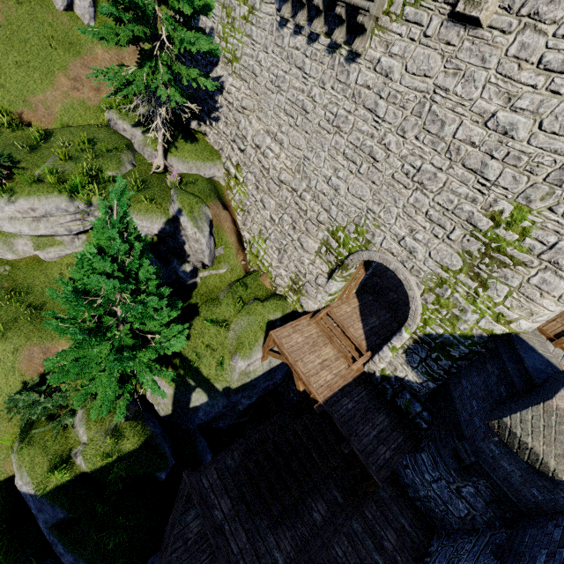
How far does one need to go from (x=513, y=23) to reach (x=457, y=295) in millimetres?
6008

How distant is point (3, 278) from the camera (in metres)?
11.0

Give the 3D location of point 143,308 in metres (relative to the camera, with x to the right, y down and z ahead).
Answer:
(-3.70, 0.72, 7.51)

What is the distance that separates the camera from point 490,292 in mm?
7262

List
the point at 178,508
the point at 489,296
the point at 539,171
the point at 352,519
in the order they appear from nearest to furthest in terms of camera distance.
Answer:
1. the point at 539,171
2. the point at 489,296
3. the point at 178,508
4. the point at 352,519

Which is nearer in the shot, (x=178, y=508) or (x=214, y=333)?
(x=178, y=508)

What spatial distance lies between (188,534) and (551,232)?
1216cm

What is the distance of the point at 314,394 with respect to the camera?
9.99 meters

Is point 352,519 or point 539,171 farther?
point 352,519

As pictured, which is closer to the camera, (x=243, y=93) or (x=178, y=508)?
(x=178, y=508)

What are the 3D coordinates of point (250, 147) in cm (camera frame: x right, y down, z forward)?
(-139, -596, 1252)

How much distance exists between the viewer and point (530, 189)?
6.11m

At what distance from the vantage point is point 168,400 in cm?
1105

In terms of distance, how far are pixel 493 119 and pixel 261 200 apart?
868 cm

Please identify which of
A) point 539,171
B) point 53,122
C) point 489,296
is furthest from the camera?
point 53,122

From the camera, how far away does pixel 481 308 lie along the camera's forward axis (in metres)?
7.53

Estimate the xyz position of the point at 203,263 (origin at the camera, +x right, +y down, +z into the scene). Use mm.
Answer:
(-3485, -798, 12461)

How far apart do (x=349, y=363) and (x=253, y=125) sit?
1090 centimetres

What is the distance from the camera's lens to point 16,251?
37.7ft

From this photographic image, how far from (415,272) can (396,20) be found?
669 centimetres

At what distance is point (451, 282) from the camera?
26.1 ft

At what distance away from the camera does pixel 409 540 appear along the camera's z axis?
953 cm

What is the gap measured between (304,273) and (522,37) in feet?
29.3
